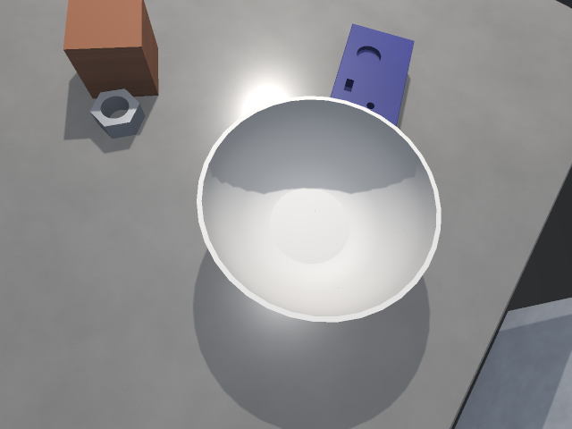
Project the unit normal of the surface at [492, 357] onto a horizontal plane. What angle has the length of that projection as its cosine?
1 deg
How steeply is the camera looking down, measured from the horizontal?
68 deg
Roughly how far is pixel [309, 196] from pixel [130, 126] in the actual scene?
14.8 centimeters
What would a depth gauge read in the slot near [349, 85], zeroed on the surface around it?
0.9 centimeters
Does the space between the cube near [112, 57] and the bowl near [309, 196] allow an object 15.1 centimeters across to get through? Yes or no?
no
